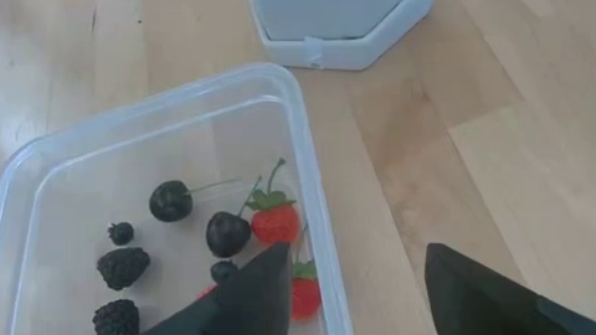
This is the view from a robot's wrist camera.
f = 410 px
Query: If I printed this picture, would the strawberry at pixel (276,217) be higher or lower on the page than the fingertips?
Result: In the picture, the strawberry at pixel (276,217) appears higher than the fingertips.
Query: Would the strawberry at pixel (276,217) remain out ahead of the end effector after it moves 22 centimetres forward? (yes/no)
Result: No.
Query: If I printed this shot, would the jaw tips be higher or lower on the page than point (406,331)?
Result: The jaw tips are higher in the shot.
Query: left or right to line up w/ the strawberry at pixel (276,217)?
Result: The answer is left.
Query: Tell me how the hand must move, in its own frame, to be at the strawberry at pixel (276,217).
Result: It's 3.4 centimetres to the left, 2.6 centimetres down and 10.5 centimetres forward in the gripper's frame.
